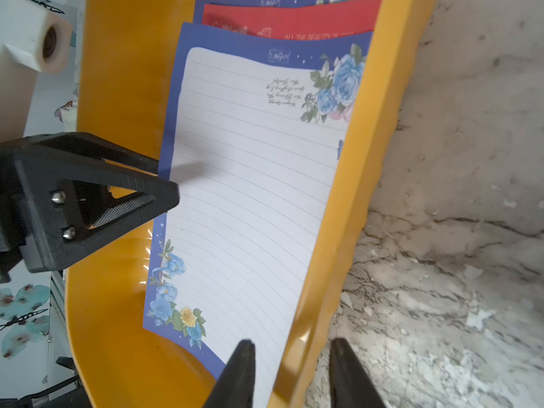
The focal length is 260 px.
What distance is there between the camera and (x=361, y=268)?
147 millimetres

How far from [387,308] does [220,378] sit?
0.100 m

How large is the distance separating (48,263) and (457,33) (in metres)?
0.231

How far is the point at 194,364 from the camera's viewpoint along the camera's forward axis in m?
0.244

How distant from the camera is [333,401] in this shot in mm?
88

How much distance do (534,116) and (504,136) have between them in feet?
0.037

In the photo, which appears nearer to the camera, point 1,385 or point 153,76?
point 153,76

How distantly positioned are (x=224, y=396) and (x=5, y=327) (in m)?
0.731

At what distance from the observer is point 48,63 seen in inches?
5.88

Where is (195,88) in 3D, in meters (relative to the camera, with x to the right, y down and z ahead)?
(-0.054, -0.078, 0.193)

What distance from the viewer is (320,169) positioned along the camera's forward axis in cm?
15.1

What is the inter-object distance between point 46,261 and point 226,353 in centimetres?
12.4

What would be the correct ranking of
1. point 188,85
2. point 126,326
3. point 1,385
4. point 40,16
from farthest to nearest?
1. point 1,385
2. point 126,326
3. point 188,85
4. point 40,16

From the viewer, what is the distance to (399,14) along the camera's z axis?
6.7 cm

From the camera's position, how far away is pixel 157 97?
0.816 feet

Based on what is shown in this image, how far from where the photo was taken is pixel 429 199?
4.91 inches

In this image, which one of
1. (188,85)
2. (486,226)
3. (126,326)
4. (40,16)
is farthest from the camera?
(126,326)

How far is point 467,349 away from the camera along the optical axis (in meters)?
0.116

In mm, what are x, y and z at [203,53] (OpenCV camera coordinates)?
(-47, -98, 188)

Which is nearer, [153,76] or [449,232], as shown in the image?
[449,232]

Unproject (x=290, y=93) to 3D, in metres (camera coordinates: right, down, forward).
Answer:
(0.012, -0.062, 0.158)

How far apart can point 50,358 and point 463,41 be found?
0.846m
